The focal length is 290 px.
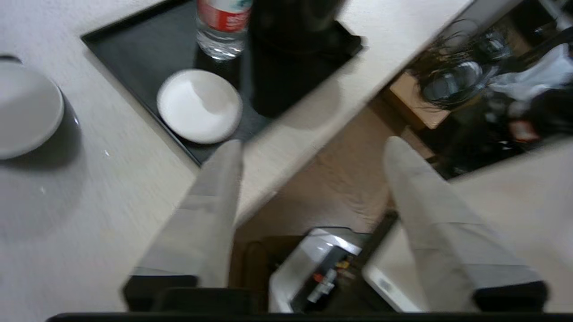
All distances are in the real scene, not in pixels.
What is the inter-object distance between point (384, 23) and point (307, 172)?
838 millimetres

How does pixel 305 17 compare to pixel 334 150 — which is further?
pixel 334 150

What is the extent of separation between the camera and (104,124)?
368 millimetres

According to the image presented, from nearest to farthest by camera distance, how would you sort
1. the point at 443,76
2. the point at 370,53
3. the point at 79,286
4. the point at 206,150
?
the point at 79,286 < the point at 206,150 < the point at 370,53 < the point at 443,76

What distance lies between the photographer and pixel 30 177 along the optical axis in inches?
12.73

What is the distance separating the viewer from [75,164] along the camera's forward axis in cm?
34.2

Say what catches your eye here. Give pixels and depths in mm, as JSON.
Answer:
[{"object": "saucer", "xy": [199, 105], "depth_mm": 408}]

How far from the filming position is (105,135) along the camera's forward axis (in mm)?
364

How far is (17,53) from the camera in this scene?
1.204 feet

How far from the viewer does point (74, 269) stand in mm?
308

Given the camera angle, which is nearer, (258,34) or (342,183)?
(258,34)

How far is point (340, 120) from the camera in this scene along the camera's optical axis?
0.474 metres

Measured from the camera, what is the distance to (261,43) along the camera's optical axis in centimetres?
47.0

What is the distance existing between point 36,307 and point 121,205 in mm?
121

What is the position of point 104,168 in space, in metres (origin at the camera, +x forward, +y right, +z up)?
(0.350, -0.223, -0.004)

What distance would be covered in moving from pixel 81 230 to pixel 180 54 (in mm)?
269

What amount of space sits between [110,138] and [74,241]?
0.127m

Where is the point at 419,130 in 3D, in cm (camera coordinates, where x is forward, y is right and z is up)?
(144.7, 65.4, 17.1)
